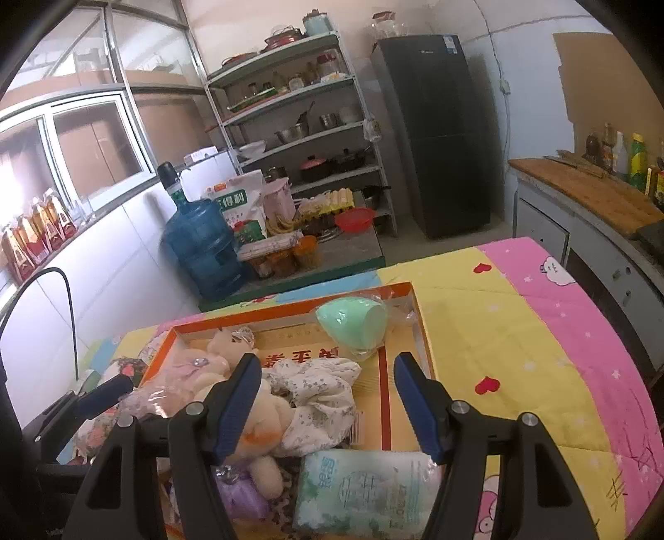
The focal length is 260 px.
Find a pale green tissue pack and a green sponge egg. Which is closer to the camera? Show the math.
Pale green tissue pack: pixel (365, 494), depth: about 9.6 cm
Green sponge egg: pixel (353, 324), depth: about 19.0 cm
Depths: 9.6 < 19.0
Closer to the camera: pale green tissue pack
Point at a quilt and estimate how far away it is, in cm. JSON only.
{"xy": [519, 332], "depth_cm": 17.0}
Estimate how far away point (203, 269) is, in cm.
94.0
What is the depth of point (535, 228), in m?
0.677
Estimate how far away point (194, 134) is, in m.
1.479
